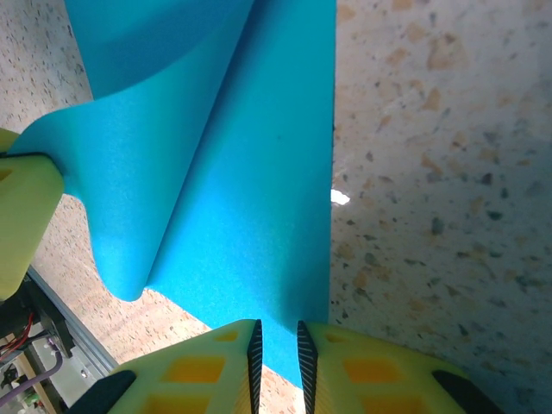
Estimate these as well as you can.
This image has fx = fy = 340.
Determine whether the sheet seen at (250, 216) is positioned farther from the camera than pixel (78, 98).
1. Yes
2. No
2. No
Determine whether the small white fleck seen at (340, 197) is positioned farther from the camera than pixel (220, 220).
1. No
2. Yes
1. No
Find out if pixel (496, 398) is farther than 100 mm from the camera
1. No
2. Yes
1. No
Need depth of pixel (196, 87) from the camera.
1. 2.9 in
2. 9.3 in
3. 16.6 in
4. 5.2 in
1. 2.9 in
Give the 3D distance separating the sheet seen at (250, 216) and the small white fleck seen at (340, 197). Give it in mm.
28 mm.
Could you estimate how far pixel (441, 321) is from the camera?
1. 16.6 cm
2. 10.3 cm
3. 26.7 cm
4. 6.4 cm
4. 6.4 cm
